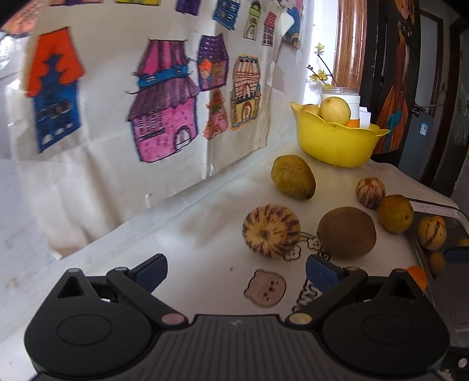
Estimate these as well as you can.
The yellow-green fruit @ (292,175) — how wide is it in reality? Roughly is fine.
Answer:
about 0.06 meters
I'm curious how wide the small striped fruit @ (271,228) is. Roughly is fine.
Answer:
about 0.05 meters
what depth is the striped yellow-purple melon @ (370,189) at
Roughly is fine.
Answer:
about 0.28 meters
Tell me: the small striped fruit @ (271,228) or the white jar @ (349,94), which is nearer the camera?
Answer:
the small striped fruit
